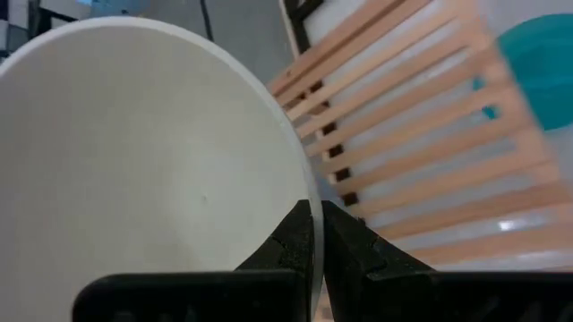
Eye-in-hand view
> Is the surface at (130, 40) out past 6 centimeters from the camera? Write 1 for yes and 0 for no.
1
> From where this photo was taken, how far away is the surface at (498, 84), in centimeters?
About 20.0 centimeters.
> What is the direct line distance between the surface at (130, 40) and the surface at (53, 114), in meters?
approx 0.058 meters
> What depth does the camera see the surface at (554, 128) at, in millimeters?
Looks like 305 millimeters.
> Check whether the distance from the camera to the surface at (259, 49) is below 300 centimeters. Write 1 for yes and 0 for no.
1
